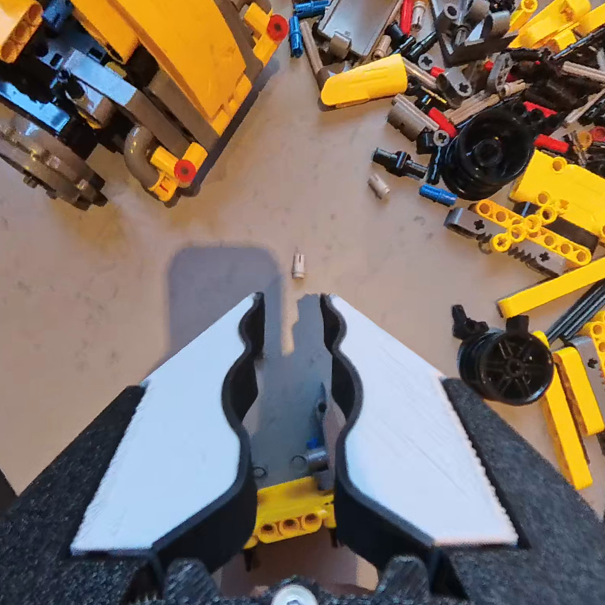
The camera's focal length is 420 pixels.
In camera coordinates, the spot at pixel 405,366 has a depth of 10.0 centimeters.
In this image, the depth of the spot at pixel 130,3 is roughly 12.6 centimeters.
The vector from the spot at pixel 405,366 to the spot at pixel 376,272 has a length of 9.3 centimeters.
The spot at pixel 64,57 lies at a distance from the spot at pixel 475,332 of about 19.0 centimeters.
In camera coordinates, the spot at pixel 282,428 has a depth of 17.8 centimeters.
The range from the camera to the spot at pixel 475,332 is 18.3 centimeters.
